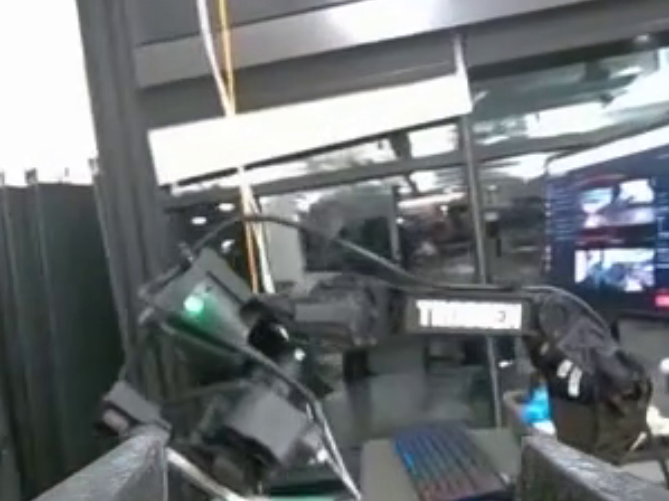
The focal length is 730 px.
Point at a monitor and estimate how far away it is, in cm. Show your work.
Position in the image: (636, 188)
Opposite edges: (634, 137), (634, 312)
Size in pixels = 312 − 137 = 175 px
Physical size ≈ 29.1 cm
Depth = focal length × physical size ÷ size in pixels = 730 × 29.1 ÷ 175 = 121.4 cm
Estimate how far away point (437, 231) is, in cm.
346.8
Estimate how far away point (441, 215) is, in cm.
344.9
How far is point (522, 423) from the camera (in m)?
1.417
